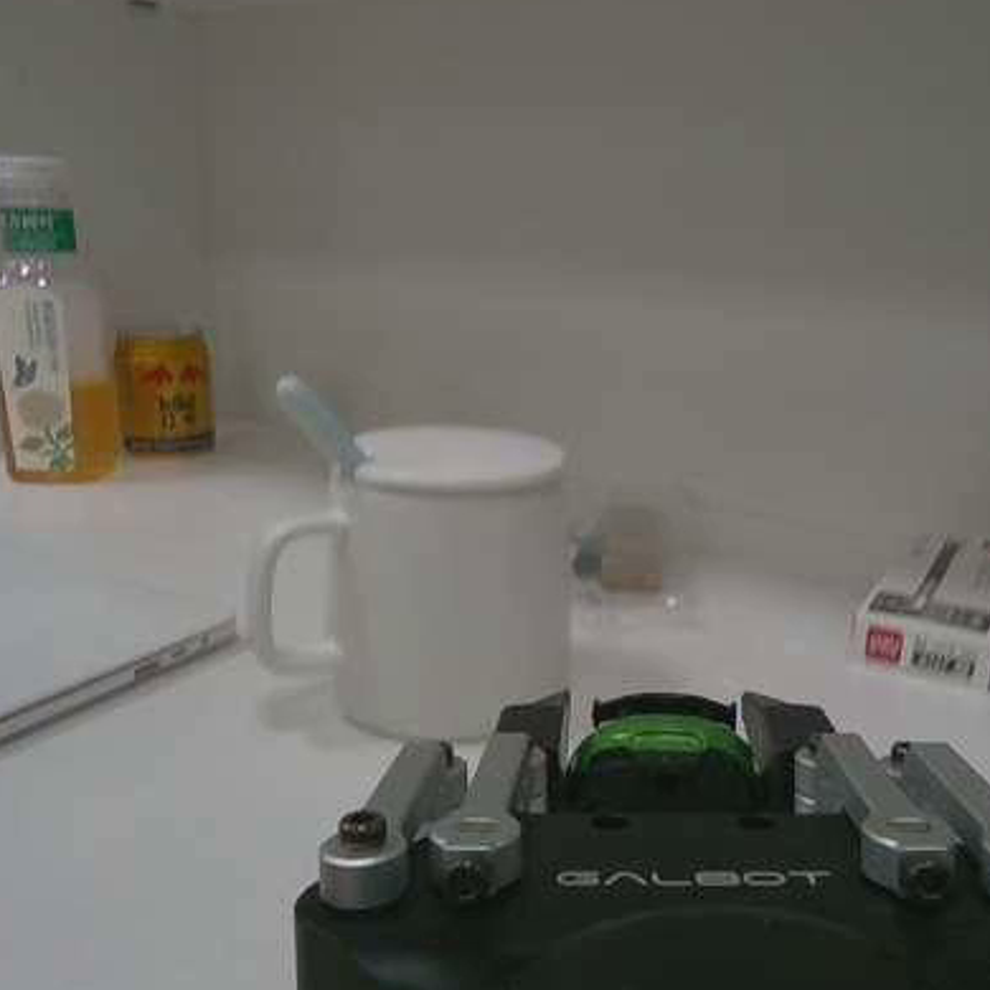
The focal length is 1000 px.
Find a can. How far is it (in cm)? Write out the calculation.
Location: (161, 366)
Edges: (161, 330), (167, 454)
Apparent size = sqrt((167 - 161)^2 + (454 - 330)^2) = 124 px
Real size: about 8.8 cm
Depth = focal length * real size / apparent size = 1000 * 8.8 / 124 = 71.0 cm
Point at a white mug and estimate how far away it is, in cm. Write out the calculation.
Location: (450, 574)
Edges: (247, 582), (567, 582)
Apparent size = 567 - 247 = 320 px
Real size: about 11.0 cm
Depth = focal length * real size / apparent size = 1000 * 11.0 / 320 = 34.4 cm
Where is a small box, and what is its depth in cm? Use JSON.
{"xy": [930, 620], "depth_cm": 41.5}
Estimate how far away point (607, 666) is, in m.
0.412
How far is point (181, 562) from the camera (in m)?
0.512
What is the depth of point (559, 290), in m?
0.672
